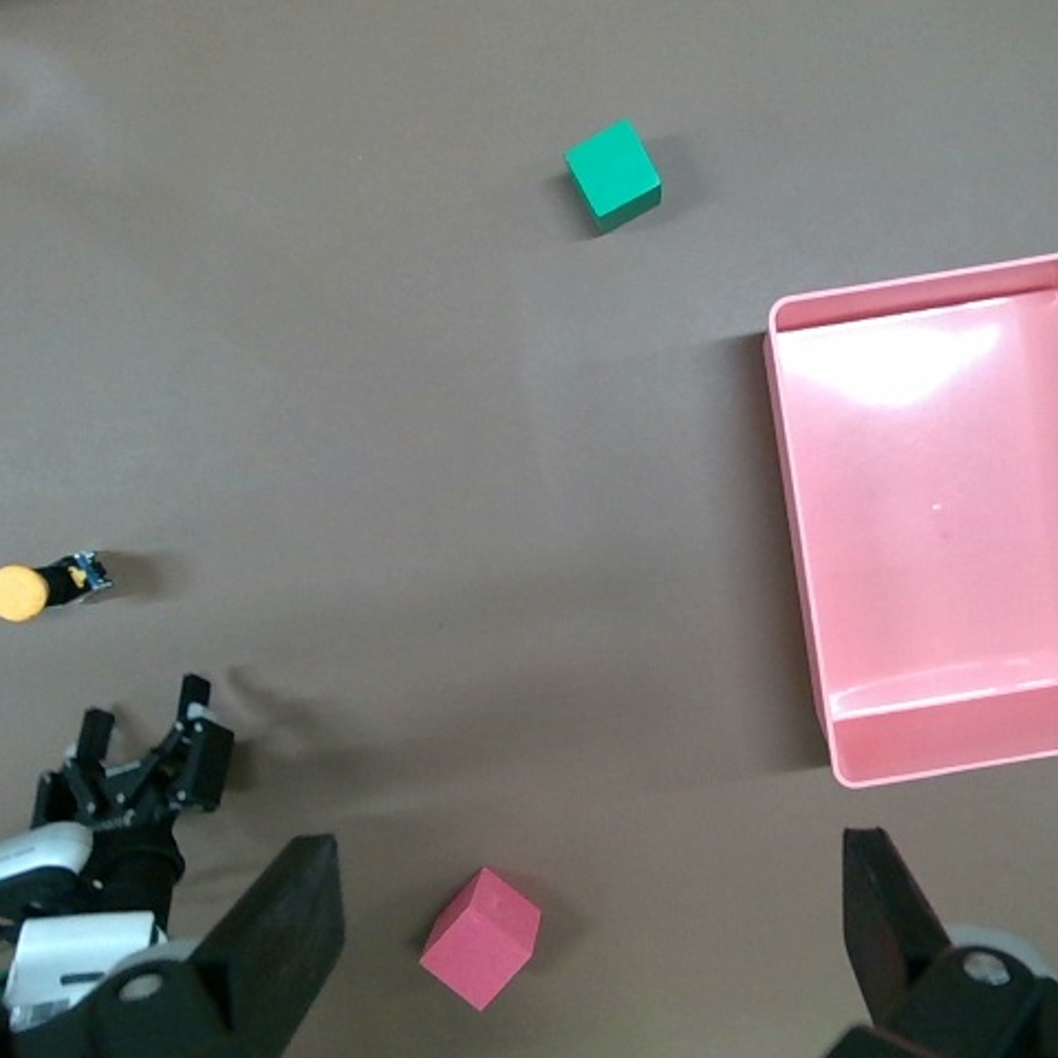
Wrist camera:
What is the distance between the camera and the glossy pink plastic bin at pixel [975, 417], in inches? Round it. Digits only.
25
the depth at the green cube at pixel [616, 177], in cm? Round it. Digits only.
57
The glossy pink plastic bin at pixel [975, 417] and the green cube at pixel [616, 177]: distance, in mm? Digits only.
312
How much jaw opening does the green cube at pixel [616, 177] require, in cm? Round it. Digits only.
5
